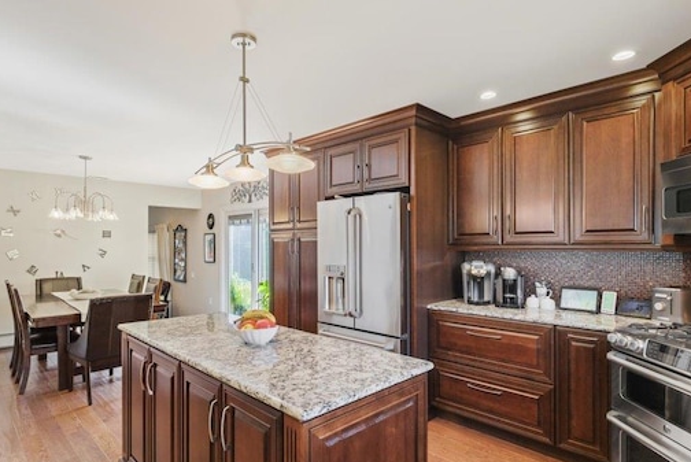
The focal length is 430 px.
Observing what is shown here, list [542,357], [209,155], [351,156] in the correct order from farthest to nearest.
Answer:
[209,155] > [351,156] > [542,357]

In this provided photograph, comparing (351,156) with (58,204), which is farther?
(58,204)

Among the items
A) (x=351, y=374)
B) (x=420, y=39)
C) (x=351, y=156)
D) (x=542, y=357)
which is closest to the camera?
(x=351, y=374)

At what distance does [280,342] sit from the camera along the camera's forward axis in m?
2.23

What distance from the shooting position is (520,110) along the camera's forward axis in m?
3.19

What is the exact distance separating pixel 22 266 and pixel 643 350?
6768mm

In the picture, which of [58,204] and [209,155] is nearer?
[209,155]

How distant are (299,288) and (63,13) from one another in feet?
8.83

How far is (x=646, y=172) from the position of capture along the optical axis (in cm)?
270

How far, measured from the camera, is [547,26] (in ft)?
7.14

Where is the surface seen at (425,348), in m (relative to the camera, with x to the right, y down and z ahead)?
(0.62, 0.91, 3.33)

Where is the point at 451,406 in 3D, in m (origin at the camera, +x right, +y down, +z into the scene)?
(0.81, 1.33, 3.26)

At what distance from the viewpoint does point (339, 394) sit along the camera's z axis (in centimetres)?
149

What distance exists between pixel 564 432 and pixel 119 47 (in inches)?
137

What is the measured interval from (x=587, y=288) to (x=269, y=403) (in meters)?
2.64

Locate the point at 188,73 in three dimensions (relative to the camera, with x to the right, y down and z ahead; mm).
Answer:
(-959, -961, 2611)

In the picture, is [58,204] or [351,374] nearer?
[351,374]

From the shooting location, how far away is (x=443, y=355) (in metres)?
3.30

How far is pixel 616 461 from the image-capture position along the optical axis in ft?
7.88

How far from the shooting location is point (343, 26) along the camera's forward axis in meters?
2.15

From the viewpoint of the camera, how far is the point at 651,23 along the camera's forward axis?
2164mm

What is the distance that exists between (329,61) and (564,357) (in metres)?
2.33

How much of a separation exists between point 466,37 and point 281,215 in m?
2.56
